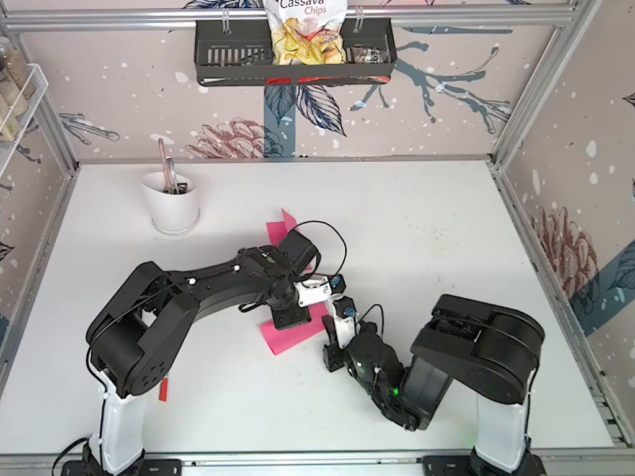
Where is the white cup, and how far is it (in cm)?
(175, 212), 103.7 cm
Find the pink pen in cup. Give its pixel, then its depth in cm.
(167, 168), 105.8 cm
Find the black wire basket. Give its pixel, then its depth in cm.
(224, 49), 96.4 cm
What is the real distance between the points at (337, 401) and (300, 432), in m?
0.091
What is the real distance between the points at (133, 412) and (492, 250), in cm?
86.9
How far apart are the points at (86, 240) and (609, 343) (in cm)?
114.1
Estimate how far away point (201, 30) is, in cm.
94.6
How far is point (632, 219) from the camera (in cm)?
82.6
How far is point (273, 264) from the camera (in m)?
0.710
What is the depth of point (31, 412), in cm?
82.2
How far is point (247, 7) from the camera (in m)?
0.967
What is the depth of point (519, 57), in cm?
108.5
